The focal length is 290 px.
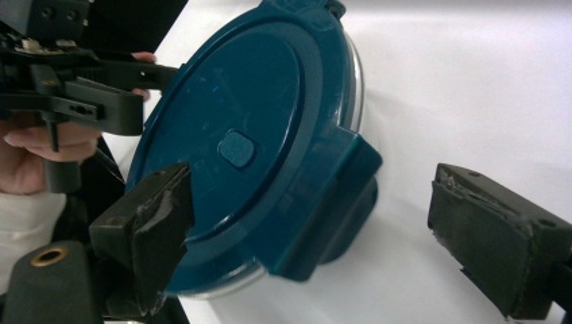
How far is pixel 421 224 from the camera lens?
5.17 inches

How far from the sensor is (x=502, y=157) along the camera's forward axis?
0.120m

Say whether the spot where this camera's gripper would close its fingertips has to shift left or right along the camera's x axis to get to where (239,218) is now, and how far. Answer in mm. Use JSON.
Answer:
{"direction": "left", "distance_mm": 25}

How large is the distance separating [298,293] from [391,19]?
0.174 meters

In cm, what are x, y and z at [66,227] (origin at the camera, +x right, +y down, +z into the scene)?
(-26.5, 7.9, 35.4)

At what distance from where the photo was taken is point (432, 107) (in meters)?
0.147

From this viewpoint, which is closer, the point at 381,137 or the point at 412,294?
the point at 412,294

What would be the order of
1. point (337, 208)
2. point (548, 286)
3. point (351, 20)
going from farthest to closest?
point (351, 20), point (337, 208), point (548, 286)

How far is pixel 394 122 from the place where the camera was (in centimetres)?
15.8

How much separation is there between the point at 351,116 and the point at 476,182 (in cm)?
3.9

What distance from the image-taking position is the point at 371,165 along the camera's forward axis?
88 millimetres

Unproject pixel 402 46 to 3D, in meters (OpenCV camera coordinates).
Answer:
(0.069, -0.068, 0.172)

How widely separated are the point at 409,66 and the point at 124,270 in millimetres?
165

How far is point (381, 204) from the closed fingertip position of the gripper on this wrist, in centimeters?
5.4

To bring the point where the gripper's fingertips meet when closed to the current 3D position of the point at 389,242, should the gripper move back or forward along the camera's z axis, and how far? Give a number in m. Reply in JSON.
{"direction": "forward", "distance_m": 0.025}

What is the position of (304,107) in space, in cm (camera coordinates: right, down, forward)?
(0.7, -2.0, 10.5)

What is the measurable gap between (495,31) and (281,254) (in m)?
0.147

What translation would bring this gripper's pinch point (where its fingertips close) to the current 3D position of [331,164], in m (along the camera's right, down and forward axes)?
(0.004, -0.008, -0.027)

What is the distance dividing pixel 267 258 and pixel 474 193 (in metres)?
0.059

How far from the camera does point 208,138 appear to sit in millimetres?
133

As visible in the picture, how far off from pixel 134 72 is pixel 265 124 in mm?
156

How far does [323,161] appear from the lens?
8.8cm

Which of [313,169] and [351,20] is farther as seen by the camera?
[351,20]

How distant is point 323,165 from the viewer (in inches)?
3.44

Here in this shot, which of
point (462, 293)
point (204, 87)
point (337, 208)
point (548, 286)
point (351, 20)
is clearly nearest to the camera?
point (548, 286)

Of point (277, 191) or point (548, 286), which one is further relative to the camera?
point (277, 191)

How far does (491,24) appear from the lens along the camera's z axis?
14.3 cm
